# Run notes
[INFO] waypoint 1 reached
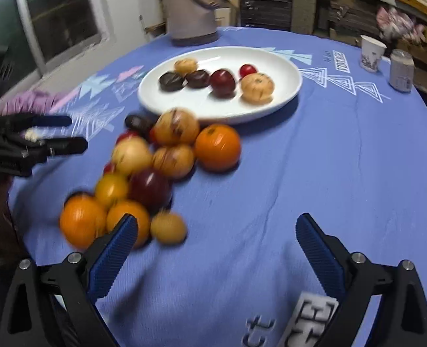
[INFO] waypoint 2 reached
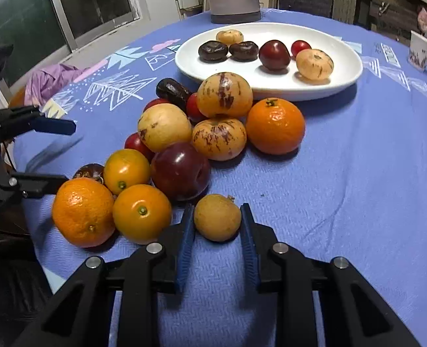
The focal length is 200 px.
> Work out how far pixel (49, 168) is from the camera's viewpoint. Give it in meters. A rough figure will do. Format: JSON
{"answer_m": 0.19}
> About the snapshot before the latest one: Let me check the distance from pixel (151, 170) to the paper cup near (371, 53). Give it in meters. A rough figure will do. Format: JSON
{"answer_m": 0.55}
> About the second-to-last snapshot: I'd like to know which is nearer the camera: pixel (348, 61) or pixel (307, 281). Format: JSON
{"answer": "pixel (307, 281)"}
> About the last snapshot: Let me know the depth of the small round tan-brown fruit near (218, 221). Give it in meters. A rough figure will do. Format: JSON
{"answer_m": 0.11}
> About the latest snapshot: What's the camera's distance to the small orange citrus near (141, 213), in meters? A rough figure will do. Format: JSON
{"answer_m": 0.10}
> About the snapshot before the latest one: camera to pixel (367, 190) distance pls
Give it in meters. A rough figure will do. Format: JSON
{"answer_m": 0.16}
